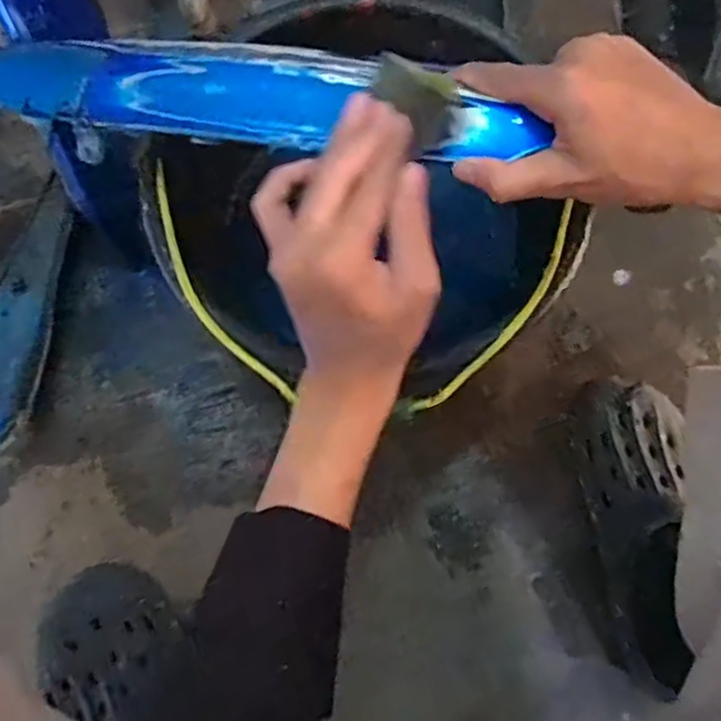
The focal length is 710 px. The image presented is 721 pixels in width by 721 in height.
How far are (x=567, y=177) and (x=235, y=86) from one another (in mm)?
208

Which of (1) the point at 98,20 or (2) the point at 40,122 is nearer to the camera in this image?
(2) the point at 40,122

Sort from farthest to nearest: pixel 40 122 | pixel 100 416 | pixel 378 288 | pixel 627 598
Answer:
pixel 100 416 > pixel 627 598 > pixel 40 122 > pixel 378 288

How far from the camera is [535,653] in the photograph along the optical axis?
2.308 feet

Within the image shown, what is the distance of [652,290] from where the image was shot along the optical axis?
0.76m

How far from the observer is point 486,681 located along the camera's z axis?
70.5 centimetres

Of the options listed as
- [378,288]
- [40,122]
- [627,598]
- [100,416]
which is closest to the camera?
[378,288]

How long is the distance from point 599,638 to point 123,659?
0.42 m

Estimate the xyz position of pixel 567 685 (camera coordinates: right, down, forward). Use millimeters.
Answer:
(190, 290, 693)

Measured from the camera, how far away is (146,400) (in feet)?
2.45

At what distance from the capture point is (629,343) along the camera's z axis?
75.0 centimetres

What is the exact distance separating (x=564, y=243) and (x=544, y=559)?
0.35 metres

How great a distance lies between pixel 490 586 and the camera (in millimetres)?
719

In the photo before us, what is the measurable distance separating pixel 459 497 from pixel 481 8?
524 mm

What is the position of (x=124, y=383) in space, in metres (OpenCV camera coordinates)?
(-0.239, 0.019, 0.747)

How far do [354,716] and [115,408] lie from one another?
0.36m

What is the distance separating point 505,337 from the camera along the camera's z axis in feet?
1.58

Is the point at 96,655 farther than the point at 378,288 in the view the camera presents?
Yes

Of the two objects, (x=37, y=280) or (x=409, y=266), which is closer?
(x=409, y=266)

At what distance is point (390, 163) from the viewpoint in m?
0.36

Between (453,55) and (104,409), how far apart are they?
483mm

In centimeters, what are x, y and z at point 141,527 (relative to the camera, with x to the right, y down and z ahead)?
(-20.9, 15.5, 72.5)

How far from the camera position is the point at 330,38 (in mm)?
571
